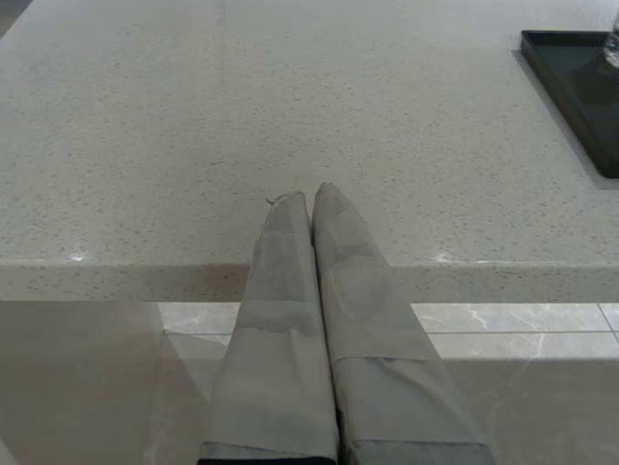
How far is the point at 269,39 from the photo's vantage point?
2.107ft

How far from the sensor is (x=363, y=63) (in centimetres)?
60.4

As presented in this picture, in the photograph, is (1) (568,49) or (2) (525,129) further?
(1) (568,49)

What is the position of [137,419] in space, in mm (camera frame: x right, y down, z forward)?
(-340, 368, 1078)

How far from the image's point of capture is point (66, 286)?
375 millimetres

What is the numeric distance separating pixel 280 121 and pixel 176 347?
95.2 cm

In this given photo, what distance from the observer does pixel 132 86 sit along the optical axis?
0.545 meters

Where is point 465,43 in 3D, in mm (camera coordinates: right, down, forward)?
(172, -209, 648)

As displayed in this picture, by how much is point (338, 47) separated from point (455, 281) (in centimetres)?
34.4

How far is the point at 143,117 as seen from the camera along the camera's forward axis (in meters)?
0.501

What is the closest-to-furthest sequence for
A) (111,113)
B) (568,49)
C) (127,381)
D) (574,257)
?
(574,257) → (111,113) → (568,49) → (127,381)

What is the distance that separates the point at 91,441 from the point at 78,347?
161 millimetres

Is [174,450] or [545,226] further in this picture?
[174,450]

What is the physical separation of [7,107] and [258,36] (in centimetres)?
28.4

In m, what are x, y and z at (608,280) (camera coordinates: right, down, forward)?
(0.201, 0.033, 0.401)

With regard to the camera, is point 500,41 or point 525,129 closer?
point 525,129

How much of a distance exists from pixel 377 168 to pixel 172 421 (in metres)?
0.948

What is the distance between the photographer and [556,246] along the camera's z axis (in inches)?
15.82

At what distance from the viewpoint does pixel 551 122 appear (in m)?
0.529

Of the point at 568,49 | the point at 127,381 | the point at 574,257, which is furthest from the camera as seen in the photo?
the point at 127,381

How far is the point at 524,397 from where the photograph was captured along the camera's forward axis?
1.299 metres

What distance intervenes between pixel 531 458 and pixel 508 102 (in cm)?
92.1

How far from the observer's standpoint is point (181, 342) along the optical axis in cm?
134.2
